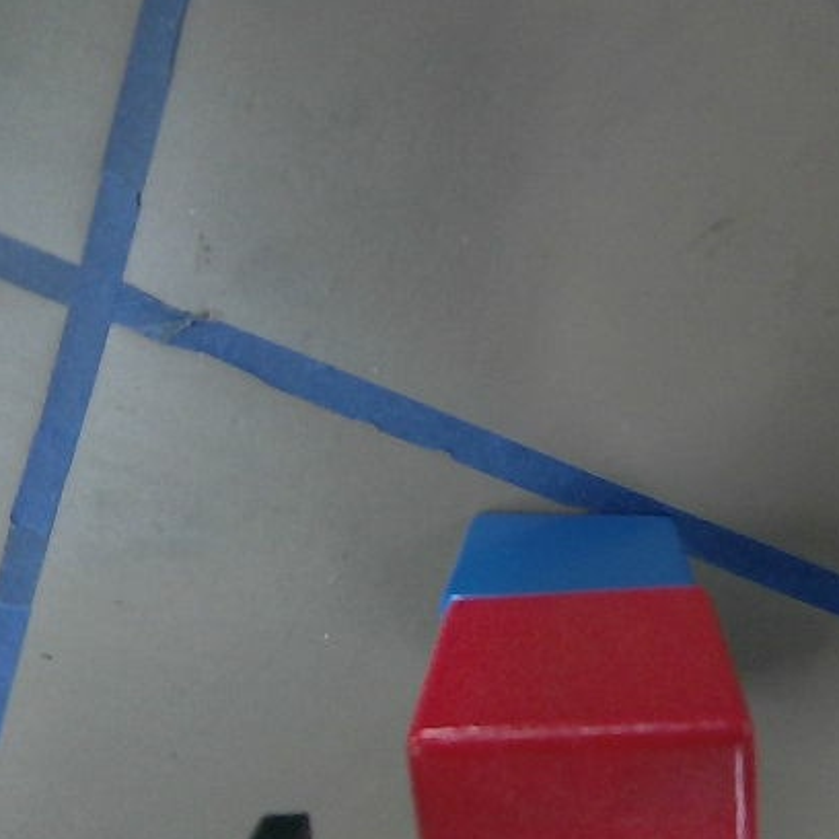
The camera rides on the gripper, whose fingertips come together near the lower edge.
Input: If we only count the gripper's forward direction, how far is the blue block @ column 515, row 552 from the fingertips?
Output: 4.7 cm.
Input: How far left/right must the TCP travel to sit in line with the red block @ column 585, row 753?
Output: Left by 0.3 cm.
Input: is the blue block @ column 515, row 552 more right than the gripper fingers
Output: No.
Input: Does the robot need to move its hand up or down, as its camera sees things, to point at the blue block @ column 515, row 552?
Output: Up.
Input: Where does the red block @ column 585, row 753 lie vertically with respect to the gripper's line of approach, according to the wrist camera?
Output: Up by 2.2 cm.
